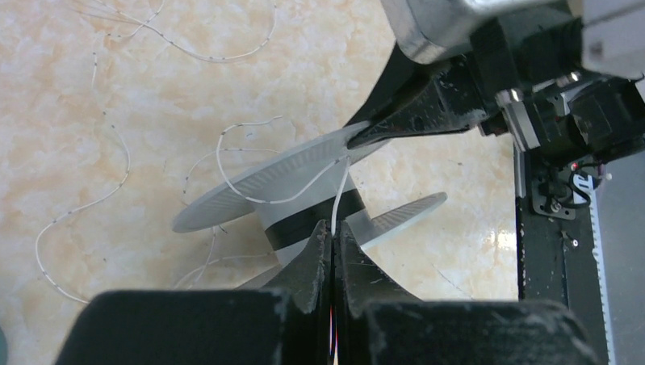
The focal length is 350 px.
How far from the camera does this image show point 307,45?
1.490 feet

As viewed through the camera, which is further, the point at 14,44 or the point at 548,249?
the point at 548,249

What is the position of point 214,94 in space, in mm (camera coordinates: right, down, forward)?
(-124, -101, 405)

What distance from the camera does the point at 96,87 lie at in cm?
37.7

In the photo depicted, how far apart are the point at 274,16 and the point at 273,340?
48.4 cm

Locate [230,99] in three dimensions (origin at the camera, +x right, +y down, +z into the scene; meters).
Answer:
(-0.106, -0.096, 0.408)

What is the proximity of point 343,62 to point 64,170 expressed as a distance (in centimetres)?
33.5

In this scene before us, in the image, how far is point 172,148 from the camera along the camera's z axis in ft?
1.235

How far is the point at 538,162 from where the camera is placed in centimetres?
46.9

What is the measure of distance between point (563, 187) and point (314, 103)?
356 mm

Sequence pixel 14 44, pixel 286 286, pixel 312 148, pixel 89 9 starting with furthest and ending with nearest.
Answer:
1. pixel 89 9
2. pixel 14 44
3. pixel 312 148
4. pixel 286 286

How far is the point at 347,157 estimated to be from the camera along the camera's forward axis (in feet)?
0.831

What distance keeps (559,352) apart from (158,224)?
372mm

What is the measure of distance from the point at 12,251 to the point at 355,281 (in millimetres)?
369

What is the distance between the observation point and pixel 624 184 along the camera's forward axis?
19.90 inches

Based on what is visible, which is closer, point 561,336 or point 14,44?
point 561,336

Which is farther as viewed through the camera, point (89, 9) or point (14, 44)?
point (89, 9)

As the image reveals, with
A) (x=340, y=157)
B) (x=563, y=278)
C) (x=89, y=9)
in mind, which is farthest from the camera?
(x=563, y=278)

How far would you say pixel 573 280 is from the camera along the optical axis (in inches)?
17.12

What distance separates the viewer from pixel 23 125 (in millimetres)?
351

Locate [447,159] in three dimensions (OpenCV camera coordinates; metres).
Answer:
(0.164, -0.030, 0.452)

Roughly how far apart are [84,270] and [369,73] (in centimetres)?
38.8

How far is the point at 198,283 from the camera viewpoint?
0.344 metres
